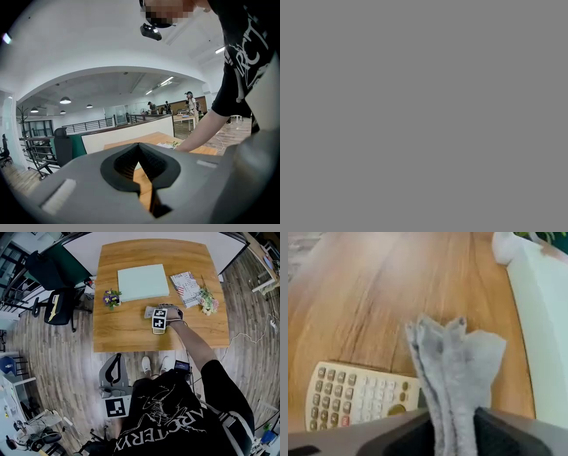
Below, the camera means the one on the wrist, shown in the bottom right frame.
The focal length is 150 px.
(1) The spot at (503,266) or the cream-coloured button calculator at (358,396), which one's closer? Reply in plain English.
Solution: The cream-coloured button calculator at (358,396), by the look of it.
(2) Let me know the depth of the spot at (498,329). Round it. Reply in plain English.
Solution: Roughly 7 in from the viewpoint.
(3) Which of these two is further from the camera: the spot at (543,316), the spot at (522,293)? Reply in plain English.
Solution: The spot at (522,293) is the more distant one.
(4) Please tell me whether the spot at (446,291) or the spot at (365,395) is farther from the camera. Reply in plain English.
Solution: the spot at (446,291)
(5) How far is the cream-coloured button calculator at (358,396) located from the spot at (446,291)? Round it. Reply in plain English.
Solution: roughly 6 in
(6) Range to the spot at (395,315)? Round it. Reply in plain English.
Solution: Depth: 7 in.
